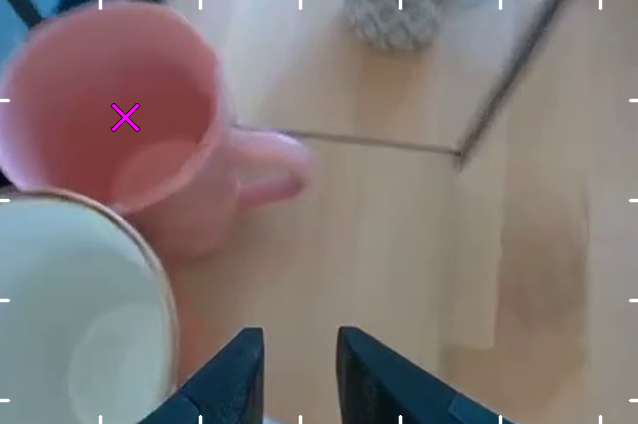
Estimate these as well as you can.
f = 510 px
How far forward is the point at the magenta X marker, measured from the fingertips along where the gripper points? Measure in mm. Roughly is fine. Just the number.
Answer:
137
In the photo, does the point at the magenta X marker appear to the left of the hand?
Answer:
Yes.
